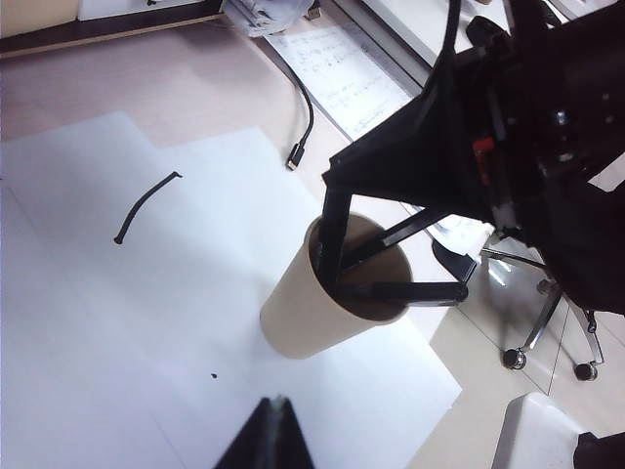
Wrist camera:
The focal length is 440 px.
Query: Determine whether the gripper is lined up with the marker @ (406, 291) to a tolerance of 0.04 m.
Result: no
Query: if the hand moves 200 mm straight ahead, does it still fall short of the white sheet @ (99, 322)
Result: no
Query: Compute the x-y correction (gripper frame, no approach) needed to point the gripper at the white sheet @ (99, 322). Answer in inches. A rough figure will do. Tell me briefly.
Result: Shift 5 in left and 4 in down.
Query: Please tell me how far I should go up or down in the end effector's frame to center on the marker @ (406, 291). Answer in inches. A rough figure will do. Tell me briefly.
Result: Go 3 in down.
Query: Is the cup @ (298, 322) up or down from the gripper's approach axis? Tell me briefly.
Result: Move down.
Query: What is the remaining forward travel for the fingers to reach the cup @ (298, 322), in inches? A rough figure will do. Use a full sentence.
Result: In the gripper's forward direction, the gap from the tips to the cup @ (298, 322) measures 6 in.
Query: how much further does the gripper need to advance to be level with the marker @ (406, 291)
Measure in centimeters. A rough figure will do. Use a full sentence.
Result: The along-axis distance from the fingertips to the marker @ (406, 291) works out to 14 cm.
